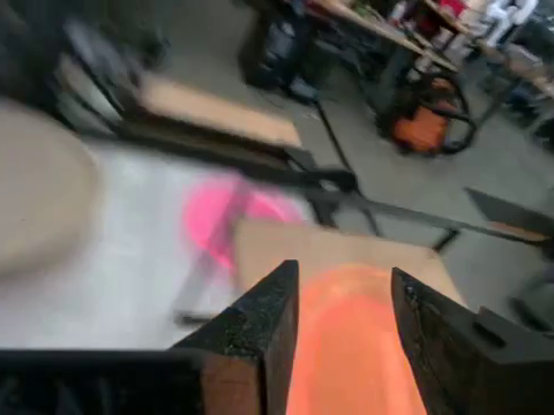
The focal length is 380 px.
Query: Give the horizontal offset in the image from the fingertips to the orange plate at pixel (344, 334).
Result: 1.3 cm right.
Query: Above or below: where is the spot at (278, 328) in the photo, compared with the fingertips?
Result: Below.
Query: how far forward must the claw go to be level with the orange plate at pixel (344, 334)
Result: 8.5 cm.
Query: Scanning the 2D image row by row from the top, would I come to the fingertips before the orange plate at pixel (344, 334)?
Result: Yes.
